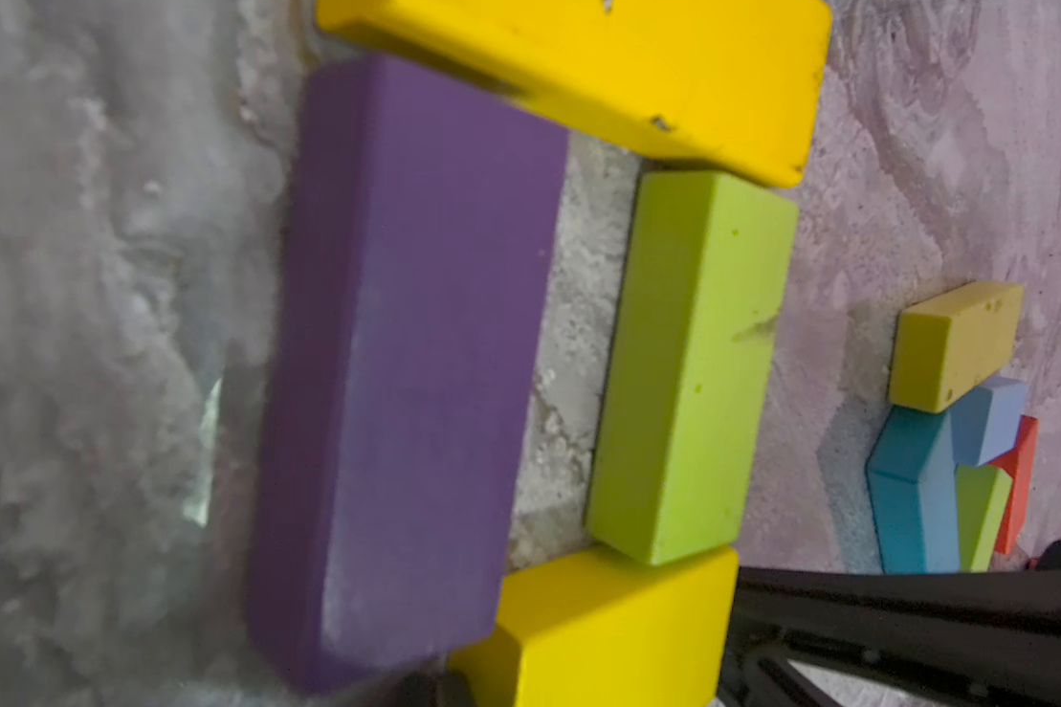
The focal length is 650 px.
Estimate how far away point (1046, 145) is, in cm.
29.3
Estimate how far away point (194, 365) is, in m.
0.068
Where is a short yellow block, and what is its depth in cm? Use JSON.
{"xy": [956, 333], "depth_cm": 19.9}
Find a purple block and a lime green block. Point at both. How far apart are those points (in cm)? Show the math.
Purple block: pixel (427, 189), depth ≈ 6.5 cm
Lime green block: pixel (714, 230), depth ≈ 10.0 cm
Difference in the image plane ≈ 4.4 cm
Depth difference = 10.0 - 6.5 = 3.5 cm
Total distance = √(difference in the image plane² + depth difference²) = √(4.4² + 3.5²) = 5.6 cm
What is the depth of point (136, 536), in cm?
6.8
